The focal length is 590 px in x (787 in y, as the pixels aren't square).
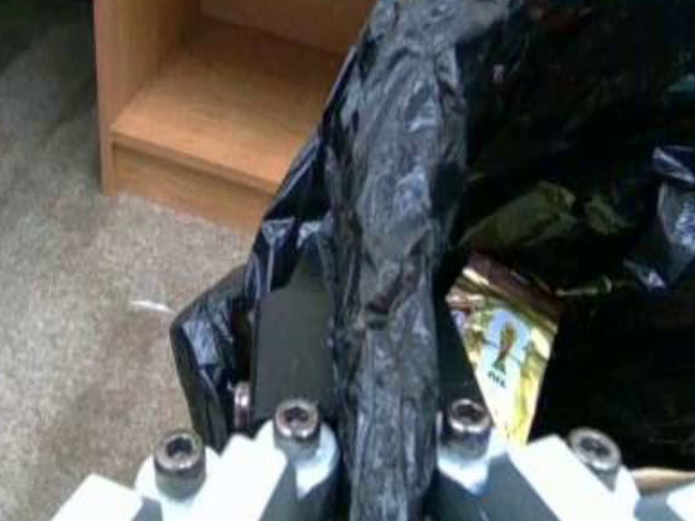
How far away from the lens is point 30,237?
1.961 ft

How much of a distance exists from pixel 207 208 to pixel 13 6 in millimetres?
519

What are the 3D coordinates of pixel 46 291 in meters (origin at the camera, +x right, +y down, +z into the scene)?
(-0.304, 0.023, 0.559)

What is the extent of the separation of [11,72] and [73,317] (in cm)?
40.0

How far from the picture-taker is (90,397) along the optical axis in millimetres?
497

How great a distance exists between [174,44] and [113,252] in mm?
271

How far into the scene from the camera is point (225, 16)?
34.59 inches

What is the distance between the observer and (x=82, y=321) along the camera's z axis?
0.55m

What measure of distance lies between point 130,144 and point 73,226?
0.09 m

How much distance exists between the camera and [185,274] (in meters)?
0.62

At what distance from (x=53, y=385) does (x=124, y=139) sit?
0.24m

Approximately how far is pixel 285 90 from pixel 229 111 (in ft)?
0.31

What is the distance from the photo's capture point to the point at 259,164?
0.65 meters

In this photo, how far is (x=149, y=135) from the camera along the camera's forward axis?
0.64 metres

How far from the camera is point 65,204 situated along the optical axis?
64.4cm

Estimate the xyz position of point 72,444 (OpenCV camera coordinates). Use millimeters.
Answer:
(-231, 116, 465)

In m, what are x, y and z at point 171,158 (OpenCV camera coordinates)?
(-0.199, -0.086, 0.644)

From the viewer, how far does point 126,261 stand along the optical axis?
0.61m
